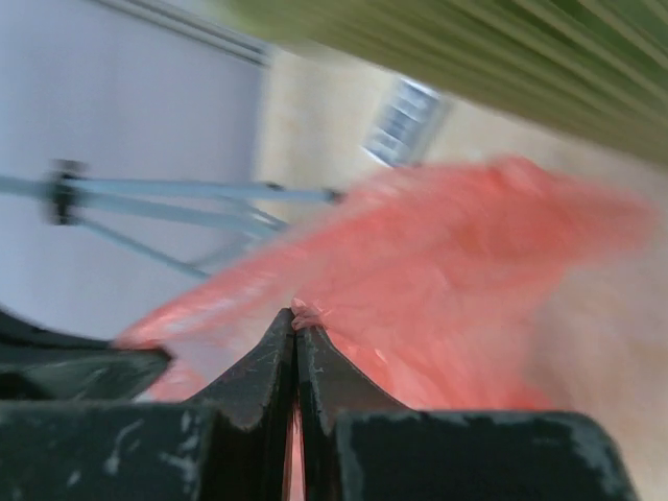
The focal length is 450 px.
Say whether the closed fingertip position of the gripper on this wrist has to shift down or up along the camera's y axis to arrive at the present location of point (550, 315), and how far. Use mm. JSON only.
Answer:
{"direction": "down", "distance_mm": 27}

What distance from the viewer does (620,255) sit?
0.31 m

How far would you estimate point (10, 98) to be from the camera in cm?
62.7

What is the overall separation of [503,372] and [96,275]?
0.58 metres

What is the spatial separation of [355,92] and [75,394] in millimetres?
484

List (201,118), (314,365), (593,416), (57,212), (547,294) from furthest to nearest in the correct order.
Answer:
(201,118) → (57,212) → (547,294) → (593,416) → (314,365)

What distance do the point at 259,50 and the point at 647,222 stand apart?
2.458 ft

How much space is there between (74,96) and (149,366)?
1.978 ft

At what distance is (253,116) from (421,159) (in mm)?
481

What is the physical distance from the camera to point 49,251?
24.61 inches

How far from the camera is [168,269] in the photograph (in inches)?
28.76

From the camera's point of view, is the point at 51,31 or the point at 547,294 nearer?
the point at 547,294

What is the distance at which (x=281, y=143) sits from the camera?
0.75m

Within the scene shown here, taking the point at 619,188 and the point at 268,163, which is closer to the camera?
the point at 619,188

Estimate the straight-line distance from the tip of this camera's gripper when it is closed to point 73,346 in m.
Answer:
0.17

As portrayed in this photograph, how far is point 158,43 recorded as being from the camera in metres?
0.76

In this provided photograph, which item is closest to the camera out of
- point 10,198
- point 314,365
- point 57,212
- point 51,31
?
point 314,365

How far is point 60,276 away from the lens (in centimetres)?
63.3

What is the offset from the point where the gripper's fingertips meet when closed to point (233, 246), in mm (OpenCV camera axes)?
(-169, -28, 654)

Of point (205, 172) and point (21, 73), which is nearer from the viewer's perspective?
point (21, 73)

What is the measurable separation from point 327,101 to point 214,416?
2.139ft

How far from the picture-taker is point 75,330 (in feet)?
2.11

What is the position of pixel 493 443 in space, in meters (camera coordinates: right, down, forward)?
(0.011, 0.014, 0.033)

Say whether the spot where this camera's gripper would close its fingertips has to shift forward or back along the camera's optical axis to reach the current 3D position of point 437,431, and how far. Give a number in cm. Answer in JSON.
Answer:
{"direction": "back", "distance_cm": 11.5}

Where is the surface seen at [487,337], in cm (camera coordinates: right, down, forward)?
(12.1, 6.9, 36.3)

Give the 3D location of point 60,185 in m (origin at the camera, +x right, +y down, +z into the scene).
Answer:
(-0.281, -0.067, 0.446)

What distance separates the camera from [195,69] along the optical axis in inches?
31.26
